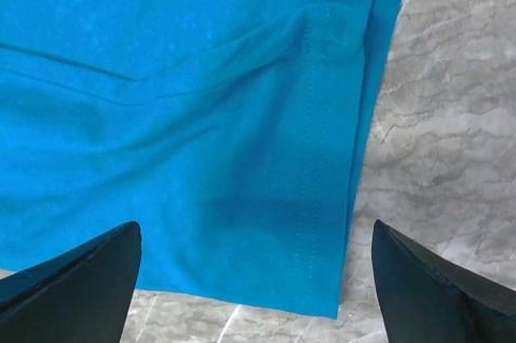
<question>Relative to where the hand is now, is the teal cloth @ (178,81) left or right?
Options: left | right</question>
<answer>left</answer>
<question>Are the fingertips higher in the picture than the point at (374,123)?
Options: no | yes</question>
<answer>no</answer>
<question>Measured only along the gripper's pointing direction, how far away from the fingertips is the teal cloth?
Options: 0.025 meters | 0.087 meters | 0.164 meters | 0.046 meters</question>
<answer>0.046 meters</answer>
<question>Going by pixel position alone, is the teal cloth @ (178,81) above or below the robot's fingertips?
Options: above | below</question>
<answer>above</answer>
